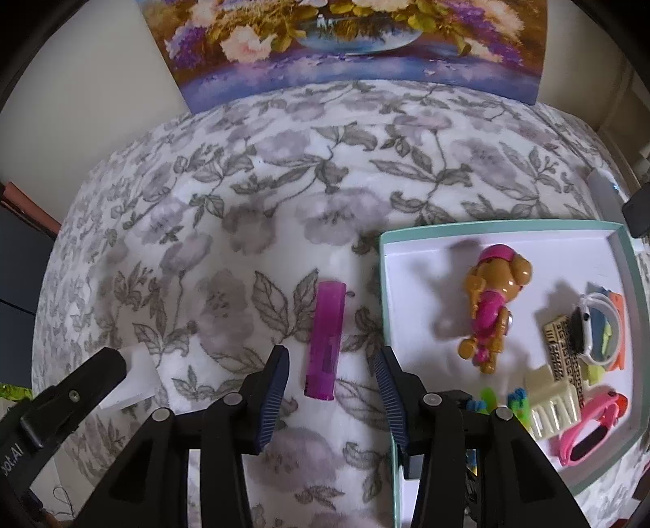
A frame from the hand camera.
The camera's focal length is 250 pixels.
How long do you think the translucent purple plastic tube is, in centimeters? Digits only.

8.3

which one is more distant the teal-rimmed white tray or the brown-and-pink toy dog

teal-rimmed white tray

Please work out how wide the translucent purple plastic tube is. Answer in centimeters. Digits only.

2.1

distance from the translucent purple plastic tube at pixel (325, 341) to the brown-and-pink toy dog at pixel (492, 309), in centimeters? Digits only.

10.7

